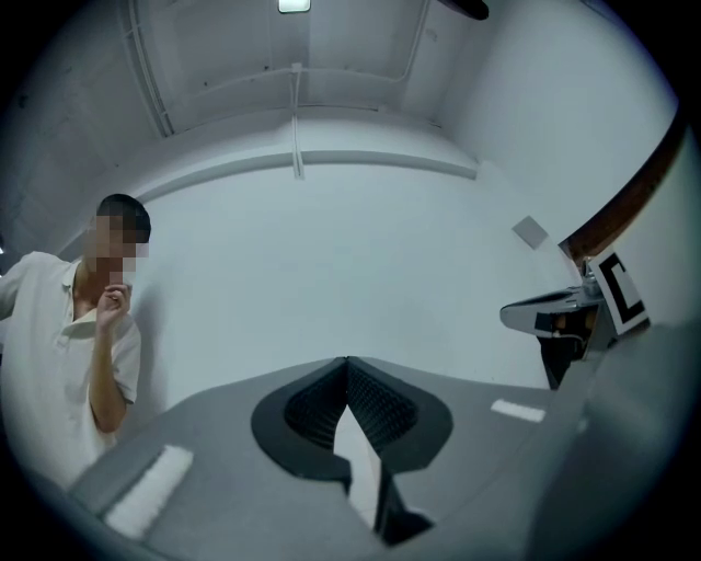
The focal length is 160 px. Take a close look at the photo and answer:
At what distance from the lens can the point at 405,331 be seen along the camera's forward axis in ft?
1.479

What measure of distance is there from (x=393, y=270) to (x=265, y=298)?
407 millimetres

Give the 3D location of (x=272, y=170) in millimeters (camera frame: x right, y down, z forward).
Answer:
(-379, -544, 705)

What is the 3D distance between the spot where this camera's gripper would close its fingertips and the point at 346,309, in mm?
352

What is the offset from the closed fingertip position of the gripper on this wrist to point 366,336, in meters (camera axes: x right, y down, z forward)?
(0.043, 0.107, 0.323)

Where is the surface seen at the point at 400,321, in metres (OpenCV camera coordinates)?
(0.155, 0.128, 0.462)

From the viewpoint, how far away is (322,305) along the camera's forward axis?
45.8cm

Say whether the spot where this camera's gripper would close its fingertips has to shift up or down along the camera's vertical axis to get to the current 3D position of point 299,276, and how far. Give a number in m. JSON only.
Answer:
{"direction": "up", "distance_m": 0.058}

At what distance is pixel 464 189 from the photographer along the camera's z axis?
87.0cm

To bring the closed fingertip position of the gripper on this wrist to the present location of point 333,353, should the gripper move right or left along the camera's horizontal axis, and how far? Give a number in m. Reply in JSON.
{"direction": "left", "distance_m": 0.044}

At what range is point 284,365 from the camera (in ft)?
1.240

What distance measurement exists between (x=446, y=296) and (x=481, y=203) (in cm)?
81.6

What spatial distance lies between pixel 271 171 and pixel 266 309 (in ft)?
2.281

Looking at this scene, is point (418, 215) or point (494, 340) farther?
point (418, 215)

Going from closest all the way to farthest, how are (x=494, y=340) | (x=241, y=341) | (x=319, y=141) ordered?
(x=241, y=341)
(x=494, y=340)
(x=319, y=141)

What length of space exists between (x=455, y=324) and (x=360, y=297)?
327mm

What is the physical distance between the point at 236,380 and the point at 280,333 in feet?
0.587

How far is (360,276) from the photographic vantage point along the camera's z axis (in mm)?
509

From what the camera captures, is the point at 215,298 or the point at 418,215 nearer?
the point at 215,298

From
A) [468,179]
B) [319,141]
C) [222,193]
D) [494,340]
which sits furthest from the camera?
[468,179]

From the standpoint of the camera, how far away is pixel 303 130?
852 mm

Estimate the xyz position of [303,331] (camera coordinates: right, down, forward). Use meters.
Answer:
(-0.116, 0.143, 0.421)

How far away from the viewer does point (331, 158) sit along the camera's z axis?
2.495 ft

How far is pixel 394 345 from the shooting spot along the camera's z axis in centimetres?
43.0

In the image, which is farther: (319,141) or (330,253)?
(319,141)

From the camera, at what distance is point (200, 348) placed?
1.171 feet

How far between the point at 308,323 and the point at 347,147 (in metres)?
0.903
